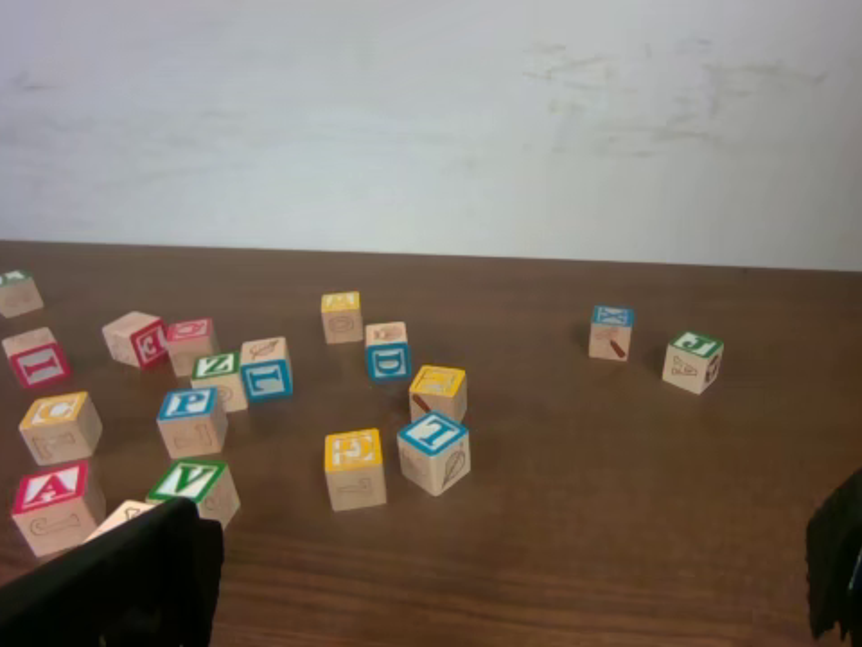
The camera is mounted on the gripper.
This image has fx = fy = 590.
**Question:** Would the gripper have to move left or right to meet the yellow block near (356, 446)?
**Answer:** Going by the photo, left.

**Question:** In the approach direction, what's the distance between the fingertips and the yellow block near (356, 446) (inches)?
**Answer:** 7.9 in or so.

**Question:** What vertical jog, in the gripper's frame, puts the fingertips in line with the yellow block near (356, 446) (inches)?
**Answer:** The gripper should go 5.2 in down.

